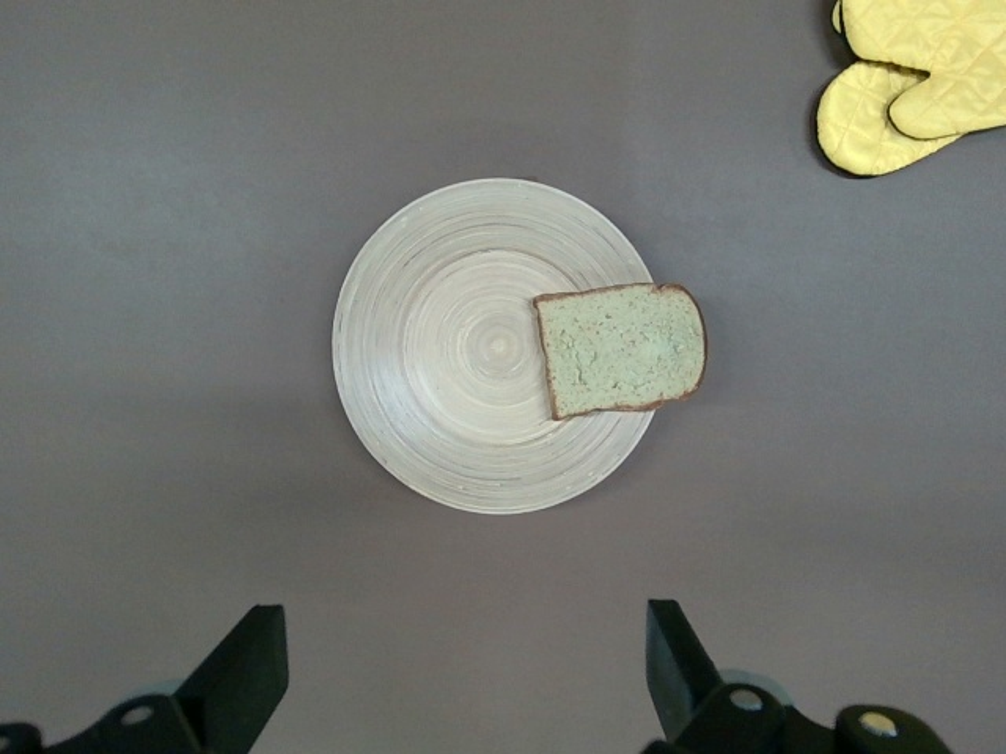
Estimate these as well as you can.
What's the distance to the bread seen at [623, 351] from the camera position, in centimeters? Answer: 53 centimeters
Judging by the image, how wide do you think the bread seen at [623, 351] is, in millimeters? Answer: 141 millimeters
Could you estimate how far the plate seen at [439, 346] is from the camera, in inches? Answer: 23 inches
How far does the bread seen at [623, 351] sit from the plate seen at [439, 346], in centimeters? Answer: 17 centimeters
